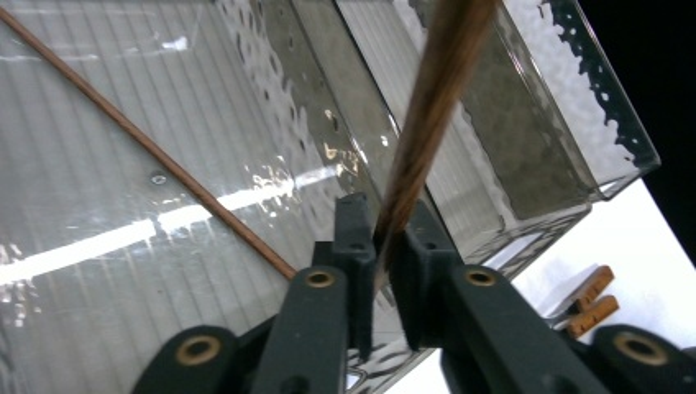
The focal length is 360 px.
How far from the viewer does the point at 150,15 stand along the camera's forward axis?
0.221m

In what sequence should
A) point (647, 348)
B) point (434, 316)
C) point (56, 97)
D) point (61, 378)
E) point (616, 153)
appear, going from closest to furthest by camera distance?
point (647, 348)
point (434, 316)
point (61, 378)
point (56, 97)
point (616, 153)

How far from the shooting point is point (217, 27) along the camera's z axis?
24.1 cm

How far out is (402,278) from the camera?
0.085m

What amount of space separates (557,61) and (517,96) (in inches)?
6.67

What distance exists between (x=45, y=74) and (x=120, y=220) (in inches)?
3.40

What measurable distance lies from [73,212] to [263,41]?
136 millimetres

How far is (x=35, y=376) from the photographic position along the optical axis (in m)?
0.146

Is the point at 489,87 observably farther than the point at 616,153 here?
No

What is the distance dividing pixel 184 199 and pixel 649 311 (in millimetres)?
496

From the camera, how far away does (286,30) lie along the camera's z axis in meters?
0.193

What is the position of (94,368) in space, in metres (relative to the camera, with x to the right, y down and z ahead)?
(-0.112, 0.076, 0.156)

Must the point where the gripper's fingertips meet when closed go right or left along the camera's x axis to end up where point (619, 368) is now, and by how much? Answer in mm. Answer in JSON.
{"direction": "right", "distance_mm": 29}

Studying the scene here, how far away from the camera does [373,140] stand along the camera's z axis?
0.654 ft

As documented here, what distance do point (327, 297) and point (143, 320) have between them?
147 mm

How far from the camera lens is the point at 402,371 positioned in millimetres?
137

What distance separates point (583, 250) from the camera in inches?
14.83

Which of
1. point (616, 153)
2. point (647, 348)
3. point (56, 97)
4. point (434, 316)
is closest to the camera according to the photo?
point (647, 348)

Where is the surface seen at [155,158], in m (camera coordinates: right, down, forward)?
(-0.106, -0.021, 0.195)

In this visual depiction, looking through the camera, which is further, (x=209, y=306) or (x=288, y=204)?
(x=288, y=204)

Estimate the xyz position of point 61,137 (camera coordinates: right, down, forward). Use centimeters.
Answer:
(-14.3, -3.0, 17.7)

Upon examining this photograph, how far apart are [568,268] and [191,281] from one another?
347mm

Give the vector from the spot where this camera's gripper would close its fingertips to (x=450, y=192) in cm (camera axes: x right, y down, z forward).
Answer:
(7.7, -1.1, 18.8)

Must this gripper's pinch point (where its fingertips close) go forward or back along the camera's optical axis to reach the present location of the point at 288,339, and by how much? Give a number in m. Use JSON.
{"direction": "back", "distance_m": 0.058}

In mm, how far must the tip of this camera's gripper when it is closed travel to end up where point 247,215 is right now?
118

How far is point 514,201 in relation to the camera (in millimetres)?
316

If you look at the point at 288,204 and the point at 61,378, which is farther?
the point at 288,204
